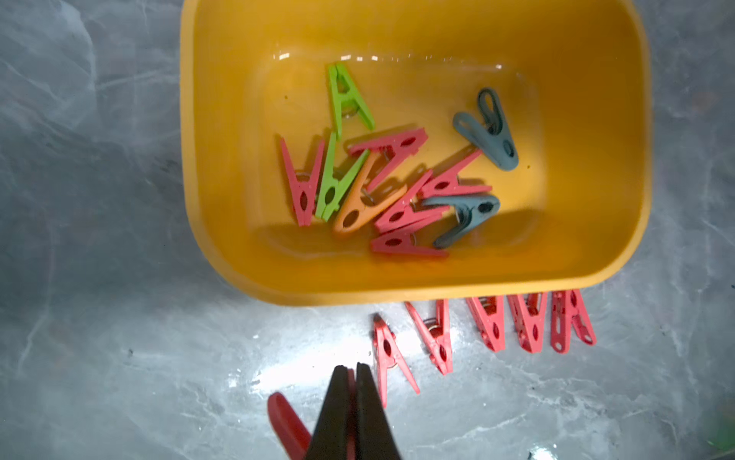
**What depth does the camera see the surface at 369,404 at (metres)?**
Approximately 0.068m.

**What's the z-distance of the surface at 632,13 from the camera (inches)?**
The camera is 5.3in from the surface at 632,13.

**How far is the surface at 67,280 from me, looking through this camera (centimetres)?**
Estimated at 16.2cm.

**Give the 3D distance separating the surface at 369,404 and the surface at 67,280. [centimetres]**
Just about 20.9cm.

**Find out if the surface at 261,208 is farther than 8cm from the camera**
Yes.

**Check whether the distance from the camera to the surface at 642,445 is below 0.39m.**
Yes.

